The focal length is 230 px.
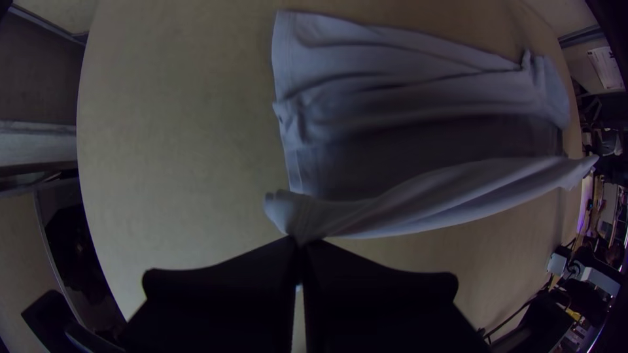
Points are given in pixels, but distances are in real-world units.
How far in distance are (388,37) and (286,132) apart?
0.497 ft

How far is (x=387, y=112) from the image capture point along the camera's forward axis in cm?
19.7

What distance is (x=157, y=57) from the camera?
19.2 cm

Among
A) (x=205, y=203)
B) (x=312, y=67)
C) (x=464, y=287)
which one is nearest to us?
(x=312, y=67)

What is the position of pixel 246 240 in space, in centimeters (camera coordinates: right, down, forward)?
(-5.3, 6.1, 21.7)

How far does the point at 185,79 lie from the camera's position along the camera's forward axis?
0.646 feet

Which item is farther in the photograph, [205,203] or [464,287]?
[464,287]

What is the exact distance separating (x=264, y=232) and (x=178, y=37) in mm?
237

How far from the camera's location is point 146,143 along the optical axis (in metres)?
0.201

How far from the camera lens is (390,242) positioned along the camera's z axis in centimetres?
22.5

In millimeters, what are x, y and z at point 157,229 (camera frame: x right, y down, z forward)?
(-158, 56, 210)

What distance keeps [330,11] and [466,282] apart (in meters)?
0.398

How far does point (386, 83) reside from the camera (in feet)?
0.635

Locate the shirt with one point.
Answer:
[392, 130]

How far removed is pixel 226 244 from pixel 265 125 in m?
0.125

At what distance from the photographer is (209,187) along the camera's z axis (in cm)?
20.9

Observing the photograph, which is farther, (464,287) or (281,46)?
(464,287)

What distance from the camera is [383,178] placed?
203 mm
